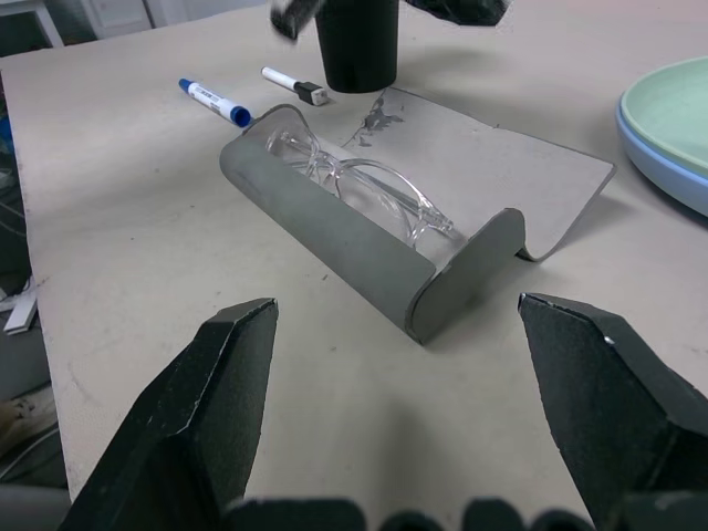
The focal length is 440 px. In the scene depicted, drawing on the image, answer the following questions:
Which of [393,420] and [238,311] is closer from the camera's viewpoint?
[238,311]

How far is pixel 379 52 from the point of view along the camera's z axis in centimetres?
33.5

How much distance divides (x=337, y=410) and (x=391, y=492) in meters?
0.029

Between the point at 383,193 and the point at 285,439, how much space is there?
129 millimetres

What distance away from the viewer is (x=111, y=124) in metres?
0.352

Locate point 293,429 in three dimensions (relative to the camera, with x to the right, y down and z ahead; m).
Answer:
(-0.016, 0.049, 0.131)

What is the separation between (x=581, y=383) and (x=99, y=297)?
18.6 cm

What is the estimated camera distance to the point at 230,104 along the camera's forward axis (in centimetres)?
32.6

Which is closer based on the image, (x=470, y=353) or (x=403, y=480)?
(x=403, y=480)

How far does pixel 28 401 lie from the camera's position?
991mm

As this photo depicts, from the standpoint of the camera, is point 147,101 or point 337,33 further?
point 147,101

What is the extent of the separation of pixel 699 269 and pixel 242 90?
351 mm

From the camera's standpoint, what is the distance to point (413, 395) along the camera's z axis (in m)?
0.135

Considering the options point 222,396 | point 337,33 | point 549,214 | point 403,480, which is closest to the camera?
point 222,396

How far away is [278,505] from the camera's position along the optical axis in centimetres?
5.1

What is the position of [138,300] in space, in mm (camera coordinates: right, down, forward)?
(-89, 15, 184)

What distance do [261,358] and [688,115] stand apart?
272mm

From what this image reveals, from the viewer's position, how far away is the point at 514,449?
119 mm

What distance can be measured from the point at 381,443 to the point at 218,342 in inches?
2.78

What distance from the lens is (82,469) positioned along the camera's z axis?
0.417ft

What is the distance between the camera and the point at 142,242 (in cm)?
21.6

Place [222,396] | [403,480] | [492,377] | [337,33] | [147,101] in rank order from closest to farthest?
[222,396] → [403,480] → [492,377] → [337,33] → [147,101]

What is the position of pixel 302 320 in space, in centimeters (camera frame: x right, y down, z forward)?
(-1.7, 2.1, 16.5)
